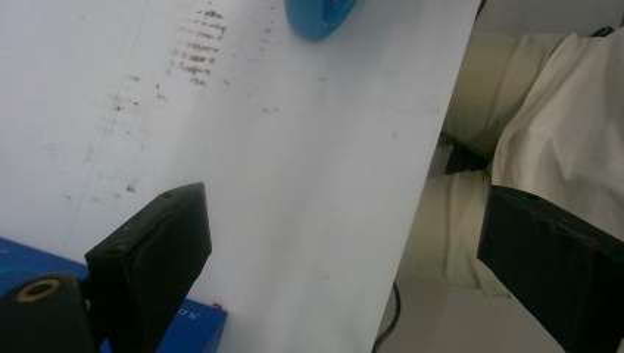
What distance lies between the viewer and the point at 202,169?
0.302 m

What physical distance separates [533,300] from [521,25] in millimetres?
1102

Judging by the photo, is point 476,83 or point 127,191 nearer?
point 127,191

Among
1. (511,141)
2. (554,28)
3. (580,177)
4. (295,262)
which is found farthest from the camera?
(554,28)

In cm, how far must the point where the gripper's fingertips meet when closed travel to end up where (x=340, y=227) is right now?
19.1

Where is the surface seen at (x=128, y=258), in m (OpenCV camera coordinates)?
(-0.036, 0.016, 0.062)

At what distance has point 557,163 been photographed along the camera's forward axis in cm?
36.6

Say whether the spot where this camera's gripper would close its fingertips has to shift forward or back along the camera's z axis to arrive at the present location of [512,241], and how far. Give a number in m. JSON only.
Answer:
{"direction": "back", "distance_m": 0.032}

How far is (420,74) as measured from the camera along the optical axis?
0.304 meters

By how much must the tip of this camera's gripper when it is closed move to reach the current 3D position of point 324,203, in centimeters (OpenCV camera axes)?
(0.2, 1.8, 18.7)

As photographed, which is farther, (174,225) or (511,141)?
(511,141)

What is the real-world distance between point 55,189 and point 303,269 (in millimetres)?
249

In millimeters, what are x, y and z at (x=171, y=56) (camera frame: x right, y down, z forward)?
(-136, -116, 307)

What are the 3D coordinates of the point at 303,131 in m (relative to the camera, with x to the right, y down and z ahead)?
(-0.008, -0.043, 0.303)

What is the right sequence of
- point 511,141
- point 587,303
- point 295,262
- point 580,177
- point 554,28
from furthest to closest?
point 554,28, point 511,141, point 580,177, point 295,262, point 587,303

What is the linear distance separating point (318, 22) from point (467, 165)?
1.238 ft

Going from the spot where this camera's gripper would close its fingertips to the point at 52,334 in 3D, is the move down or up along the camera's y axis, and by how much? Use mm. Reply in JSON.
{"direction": "down", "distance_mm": 17}

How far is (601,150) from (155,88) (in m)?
0.463

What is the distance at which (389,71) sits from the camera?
305 mm

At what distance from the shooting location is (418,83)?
30.4 cm

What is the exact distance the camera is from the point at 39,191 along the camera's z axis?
0.993 ft

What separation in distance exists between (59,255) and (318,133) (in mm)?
271

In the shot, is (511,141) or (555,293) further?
(511,141)

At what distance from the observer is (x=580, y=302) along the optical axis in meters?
0.062

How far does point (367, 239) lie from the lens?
0.299 meters

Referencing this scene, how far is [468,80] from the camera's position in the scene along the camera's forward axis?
17.34 inches

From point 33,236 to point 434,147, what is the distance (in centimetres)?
39.0
